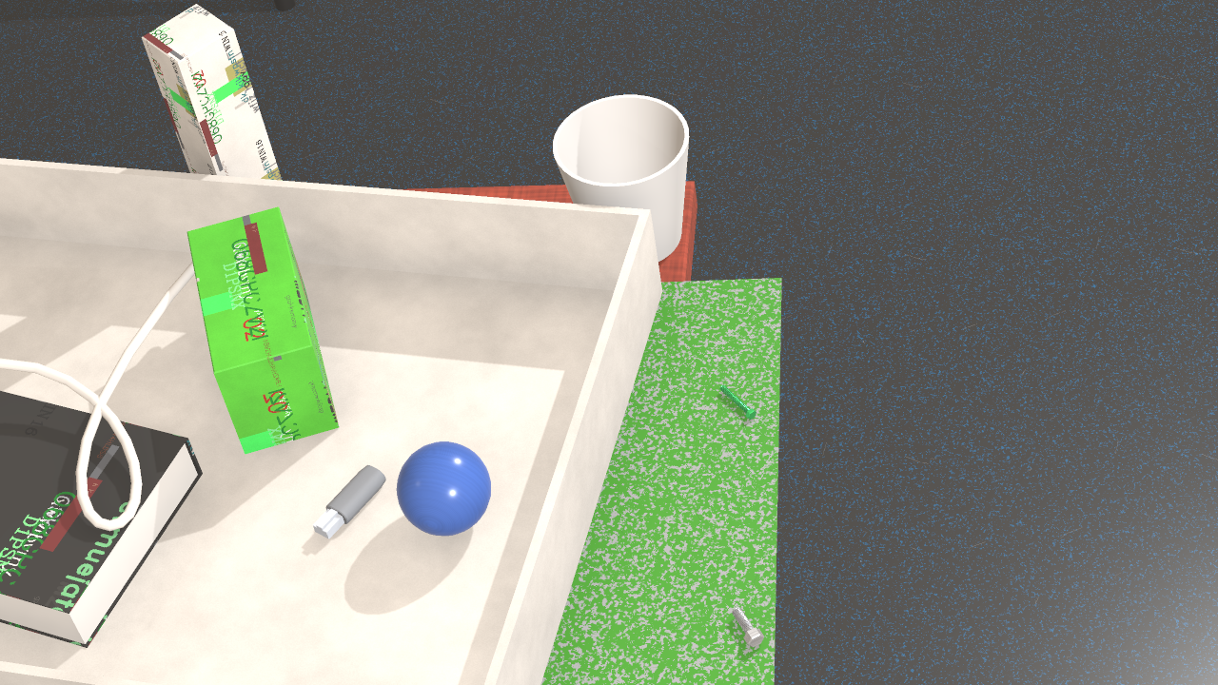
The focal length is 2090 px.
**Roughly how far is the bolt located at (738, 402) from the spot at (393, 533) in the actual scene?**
0.8 feet.

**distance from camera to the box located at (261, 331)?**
4.2 feet.

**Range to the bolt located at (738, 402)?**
4.3 feet.

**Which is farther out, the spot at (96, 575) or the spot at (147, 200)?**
The spot at (147, 200).

